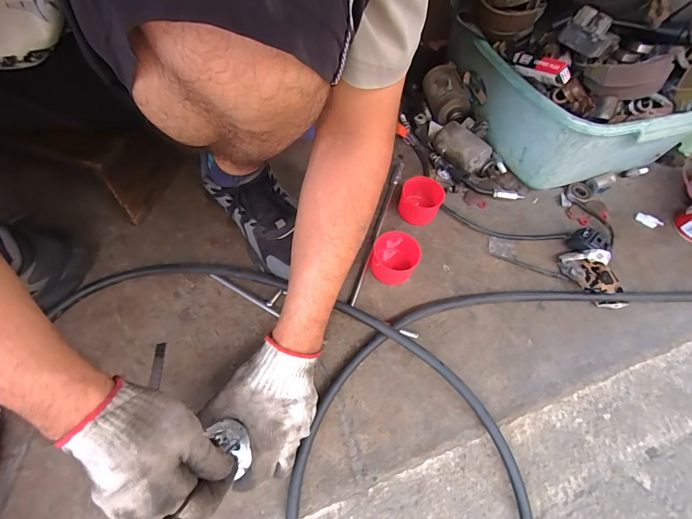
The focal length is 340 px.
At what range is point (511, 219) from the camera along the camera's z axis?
598 millimetres

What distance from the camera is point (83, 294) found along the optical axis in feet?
1.542

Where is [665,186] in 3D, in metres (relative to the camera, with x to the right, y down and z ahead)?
(0.612, -0.139, 0.654)

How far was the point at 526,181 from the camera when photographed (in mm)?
621

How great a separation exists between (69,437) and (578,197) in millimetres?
768

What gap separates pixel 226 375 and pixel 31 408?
8.41 inches

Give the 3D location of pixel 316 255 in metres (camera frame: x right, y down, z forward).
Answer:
(-0.030, -0.004, 0.348)

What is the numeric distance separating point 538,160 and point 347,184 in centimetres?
41.3

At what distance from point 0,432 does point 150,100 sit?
436mm

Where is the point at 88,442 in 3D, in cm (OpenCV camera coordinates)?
(-18.9, 13.4, 25.0)

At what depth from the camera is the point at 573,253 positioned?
1.777ft

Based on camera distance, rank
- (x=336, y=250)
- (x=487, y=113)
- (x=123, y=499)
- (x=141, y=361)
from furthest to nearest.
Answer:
(x=487, y=113)
(x=141, y=361)
(x=336, y=250)
(x=123, y=499)

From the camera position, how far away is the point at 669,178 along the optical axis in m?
0.659

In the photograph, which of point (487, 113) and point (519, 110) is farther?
point (487, 113)

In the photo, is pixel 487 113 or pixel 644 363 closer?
pixel 644 363

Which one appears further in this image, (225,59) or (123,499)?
(123,499)

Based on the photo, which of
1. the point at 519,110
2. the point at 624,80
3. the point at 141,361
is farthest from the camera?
the point at 519,110

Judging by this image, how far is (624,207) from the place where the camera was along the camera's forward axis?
2.059ft

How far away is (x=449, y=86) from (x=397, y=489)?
2.179 ft

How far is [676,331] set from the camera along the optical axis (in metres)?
0.516

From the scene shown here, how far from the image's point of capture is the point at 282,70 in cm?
16.0

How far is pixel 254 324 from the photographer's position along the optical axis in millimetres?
469

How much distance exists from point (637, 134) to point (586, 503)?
1.663ft
